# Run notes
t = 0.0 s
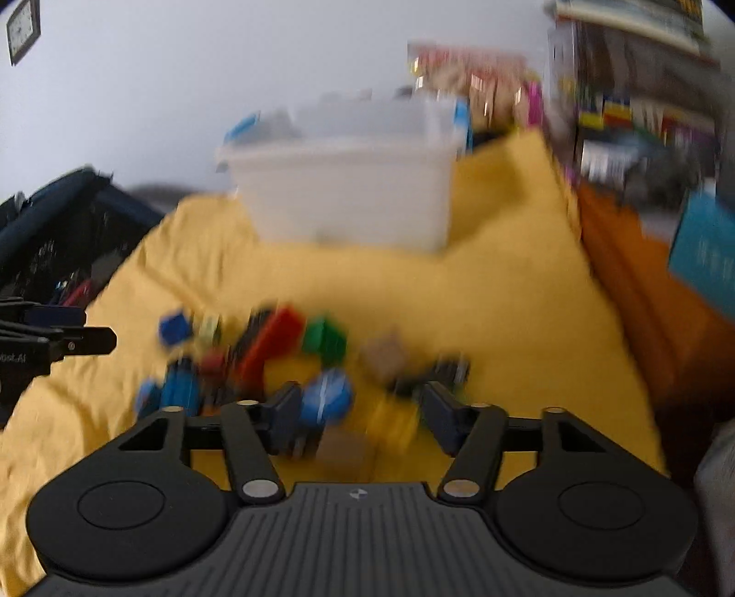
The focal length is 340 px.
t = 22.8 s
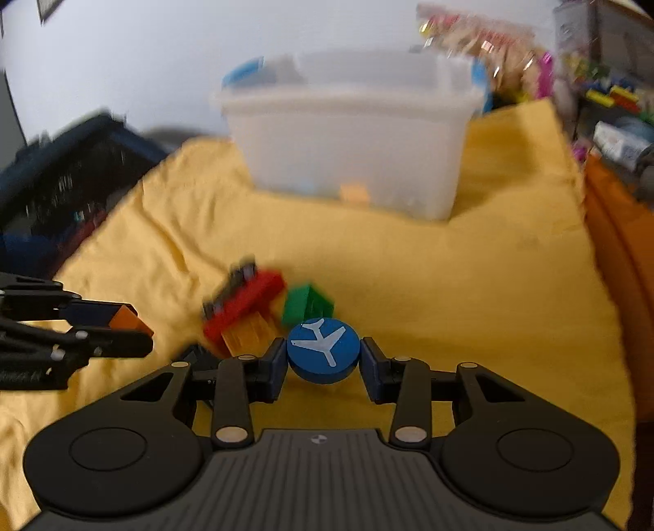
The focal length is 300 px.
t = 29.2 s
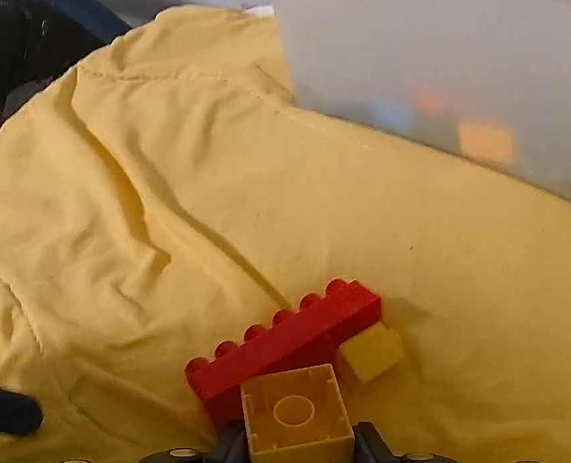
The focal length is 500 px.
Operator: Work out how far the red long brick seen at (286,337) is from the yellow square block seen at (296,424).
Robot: 4.3 cm.
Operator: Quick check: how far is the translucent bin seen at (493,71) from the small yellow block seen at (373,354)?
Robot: 15.2 cm.
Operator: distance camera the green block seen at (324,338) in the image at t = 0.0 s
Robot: 26.3 cm.
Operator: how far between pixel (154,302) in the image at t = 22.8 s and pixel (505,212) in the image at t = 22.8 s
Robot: 37.0 cm.
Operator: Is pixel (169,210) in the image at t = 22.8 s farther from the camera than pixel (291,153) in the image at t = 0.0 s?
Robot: Yes.
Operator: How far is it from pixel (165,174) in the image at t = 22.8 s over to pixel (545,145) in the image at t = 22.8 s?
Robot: 53.7 cm.
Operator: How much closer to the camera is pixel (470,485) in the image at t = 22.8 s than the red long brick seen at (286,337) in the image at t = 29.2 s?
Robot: 13.0 cm.
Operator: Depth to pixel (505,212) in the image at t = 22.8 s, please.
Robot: 28.2 cm.
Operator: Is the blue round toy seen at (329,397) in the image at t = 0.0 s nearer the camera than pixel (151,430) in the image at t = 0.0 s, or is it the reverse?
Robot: Pixel (151,430) in the image at t = 0.0 s.
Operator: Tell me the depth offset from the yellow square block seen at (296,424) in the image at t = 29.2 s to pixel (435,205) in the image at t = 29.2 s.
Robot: 11.6 cm.
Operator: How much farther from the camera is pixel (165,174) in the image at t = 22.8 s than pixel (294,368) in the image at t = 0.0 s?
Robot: 16.2 cm.
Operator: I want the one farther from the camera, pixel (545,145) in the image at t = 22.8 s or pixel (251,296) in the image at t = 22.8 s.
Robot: Pixel (545,145) in the image at t = 22.8 s.
